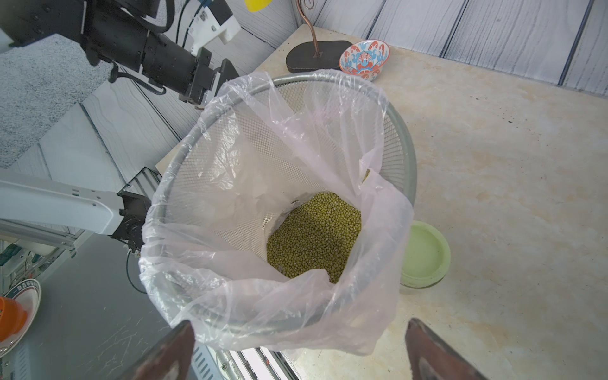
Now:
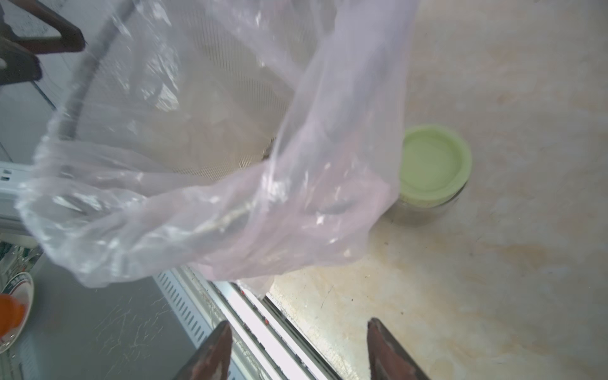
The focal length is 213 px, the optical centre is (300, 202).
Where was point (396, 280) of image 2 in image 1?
[386, 340]
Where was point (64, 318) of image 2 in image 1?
[66, 331]
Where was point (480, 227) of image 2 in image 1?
[458, 303]
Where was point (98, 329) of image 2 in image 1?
[100, 347]
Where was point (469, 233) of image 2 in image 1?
[449, 307]
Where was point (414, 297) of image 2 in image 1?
[400, 357]
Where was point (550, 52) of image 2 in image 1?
[517, 166]
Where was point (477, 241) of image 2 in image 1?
[455, 315]
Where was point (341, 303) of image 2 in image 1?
[336, 354]
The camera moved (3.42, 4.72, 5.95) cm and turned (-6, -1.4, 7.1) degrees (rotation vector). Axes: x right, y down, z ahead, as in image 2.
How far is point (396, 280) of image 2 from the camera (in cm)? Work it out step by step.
Same point in image 1: (386, 340)
Lens distortion: small, but non-square pixels can throw off triangulation
Depth by eye ≈ 28.0 cm
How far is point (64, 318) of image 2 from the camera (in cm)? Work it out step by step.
Same point in image 1: (66, 331)
Lens distortion: small, but non-square pixels can throw off triangulation
Depth by eye ≈ 47.7 cm
